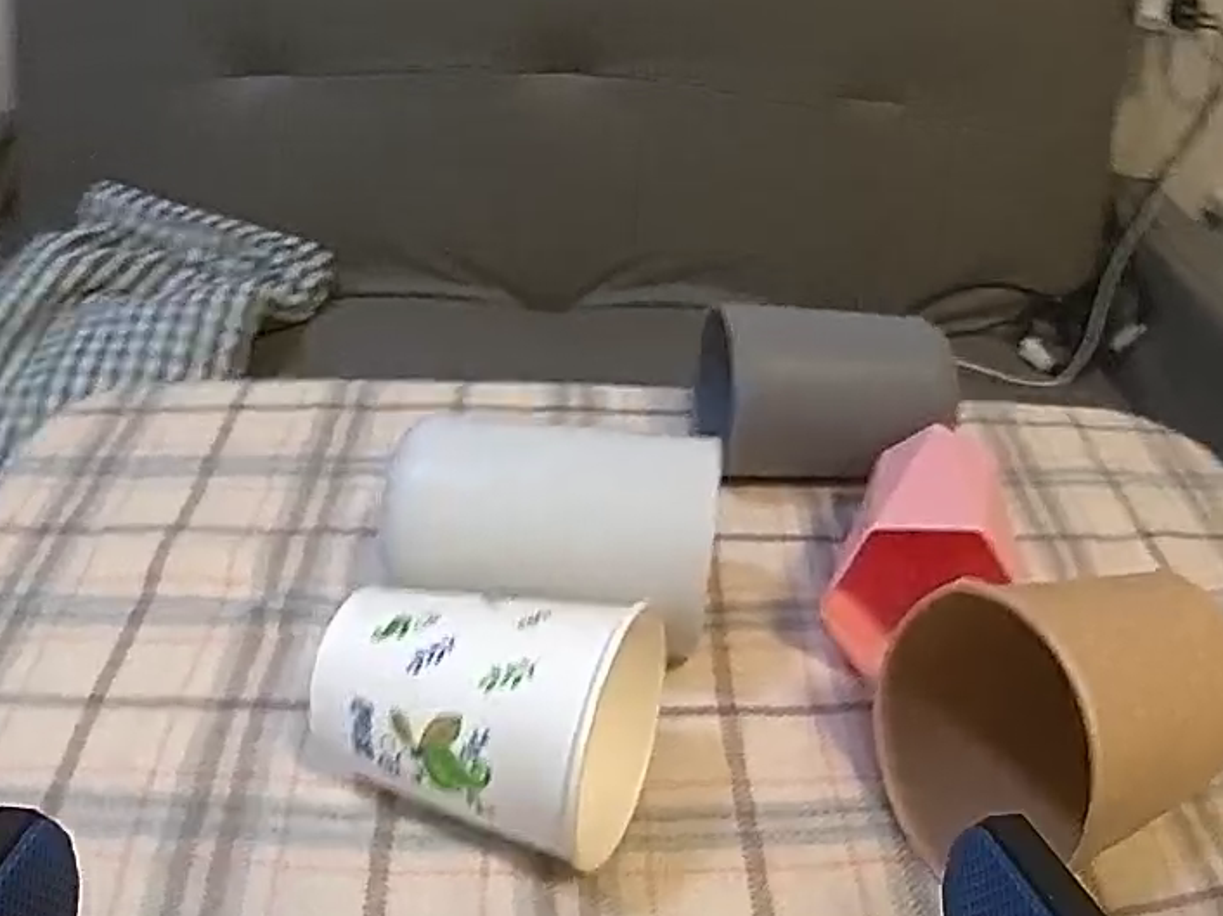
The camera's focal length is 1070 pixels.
Suppose the printed white cup seen at (511, 721) and the brown paper cup seen at (1088, 705) trade spots. Would the printed white cup seen at (511, 721) then be the one farther right in the image?
A: yes B: no
A
After swapping the positions of the printed white cup seen at (511, 721) and the brown paper cup seen at (1088, 705) in an editor, which side of the brown paper cup seen at (1088, 705) is the printed white cup seen at (511, 721) on, left or right?
A: right B: left
A
